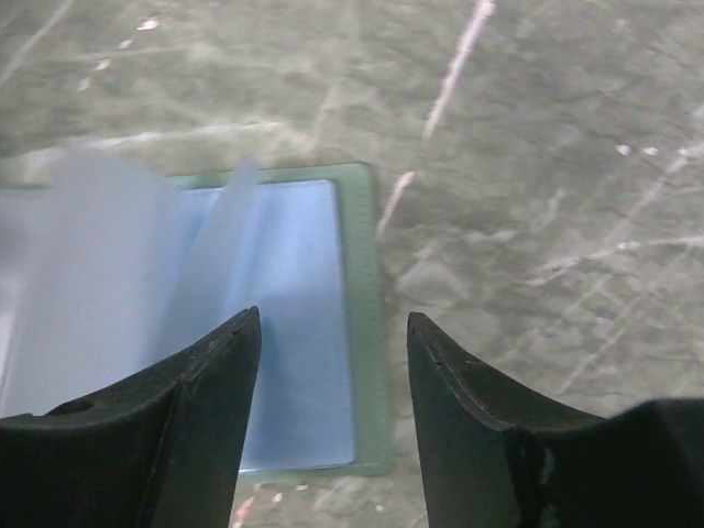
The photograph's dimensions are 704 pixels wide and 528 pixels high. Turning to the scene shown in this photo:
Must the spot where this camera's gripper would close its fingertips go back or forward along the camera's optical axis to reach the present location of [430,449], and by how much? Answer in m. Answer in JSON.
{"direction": "back", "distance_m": 0.049}

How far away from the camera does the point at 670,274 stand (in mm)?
178

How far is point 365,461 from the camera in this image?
16.9cm

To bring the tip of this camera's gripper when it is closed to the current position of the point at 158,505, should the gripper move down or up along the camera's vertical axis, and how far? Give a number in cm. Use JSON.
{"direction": "down", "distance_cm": 1.8}

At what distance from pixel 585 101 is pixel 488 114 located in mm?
37

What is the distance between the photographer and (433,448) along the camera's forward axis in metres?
0.096

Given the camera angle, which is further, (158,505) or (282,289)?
(282,289)

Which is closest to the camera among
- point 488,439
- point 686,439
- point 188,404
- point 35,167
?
point 686,439

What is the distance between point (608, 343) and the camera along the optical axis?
176 mm

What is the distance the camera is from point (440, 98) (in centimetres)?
16.9

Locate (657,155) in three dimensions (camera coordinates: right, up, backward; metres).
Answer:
(0.114, 0.040, -0.177)

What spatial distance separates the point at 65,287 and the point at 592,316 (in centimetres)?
18.5

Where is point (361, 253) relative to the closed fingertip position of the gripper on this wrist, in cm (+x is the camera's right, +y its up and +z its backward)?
(1.0, 2.2, -1.8)

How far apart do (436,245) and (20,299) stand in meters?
0.141

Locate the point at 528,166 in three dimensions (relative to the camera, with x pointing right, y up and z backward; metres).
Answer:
(0.064, 0.035, -0.172)

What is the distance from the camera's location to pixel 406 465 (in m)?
0.170

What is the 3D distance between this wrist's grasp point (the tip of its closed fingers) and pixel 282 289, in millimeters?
24

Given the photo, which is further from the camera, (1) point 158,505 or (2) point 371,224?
(2) point 371,224

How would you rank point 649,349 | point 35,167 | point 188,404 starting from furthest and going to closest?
point 649,349, point 35,167, point 188,404

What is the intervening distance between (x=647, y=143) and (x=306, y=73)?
0.128m

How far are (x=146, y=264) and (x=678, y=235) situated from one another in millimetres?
193

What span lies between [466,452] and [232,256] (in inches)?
4.45

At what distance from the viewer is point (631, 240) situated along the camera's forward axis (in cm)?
17.7

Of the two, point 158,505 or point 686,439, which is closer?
point 686,439

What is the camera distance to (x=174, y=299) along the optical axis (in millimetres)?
161

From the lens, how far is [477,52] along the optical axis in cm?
17.0

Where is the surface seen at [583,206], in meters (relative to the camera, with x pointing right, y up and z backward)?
(0.085, 0.021, -0.175)
